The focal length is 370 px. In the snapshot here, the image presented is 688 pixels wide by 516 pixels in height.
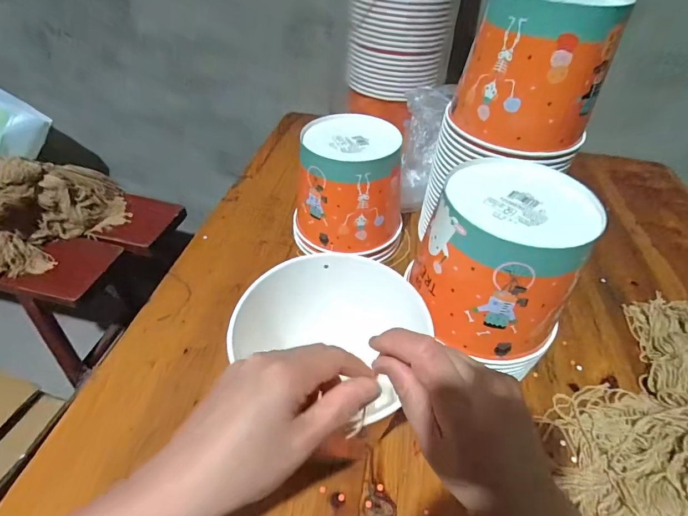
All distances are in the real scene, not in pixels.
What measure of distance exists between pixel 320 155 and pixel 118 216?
0.658 metres

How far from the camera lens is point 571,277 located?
0.304 m

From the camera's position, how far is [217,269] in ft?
1.712

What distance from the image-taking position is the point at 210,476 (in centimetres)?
18.2

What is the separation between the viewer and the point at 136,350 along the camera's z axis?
423 millimetres

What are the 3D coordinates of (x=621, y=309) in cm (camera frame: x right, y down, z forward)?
(37.3, 7.0, 50.2)

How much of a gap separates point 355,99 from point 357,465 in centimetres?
57.9

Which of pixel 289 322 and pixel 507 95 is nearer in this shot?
pixel 289 322

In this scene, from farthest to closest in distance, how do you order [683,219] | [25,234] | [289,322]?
[25,234] → [683,219] → [289,322]

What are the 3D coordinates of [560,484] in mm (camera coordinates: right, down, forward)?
(202, 211, 349)

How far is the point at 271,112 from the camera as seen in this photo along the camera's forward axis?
0.928m

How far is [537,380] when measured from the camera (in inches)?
16.73

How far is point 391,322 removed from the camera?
0.323 meters

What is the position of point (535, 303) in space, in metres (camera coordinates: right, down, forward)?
(0.159, 0.038, 0.310)

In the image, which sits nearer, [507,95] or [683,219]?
[507,95]

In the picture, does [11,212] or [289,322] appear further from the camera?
[11,212]

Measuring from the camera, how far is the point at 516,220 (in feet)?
1.022

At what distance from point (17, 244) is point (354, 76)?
0.739 m

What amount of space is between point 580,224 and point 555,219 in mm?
19

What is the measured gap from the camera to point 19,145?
32.86 inches

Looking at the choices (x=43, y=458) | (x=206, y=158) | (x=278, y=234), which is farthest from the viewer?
(x=206, y=158)

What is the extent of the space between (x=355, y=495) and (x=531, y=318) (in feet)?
0.729

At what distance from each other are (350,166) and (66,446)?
0.407 metres
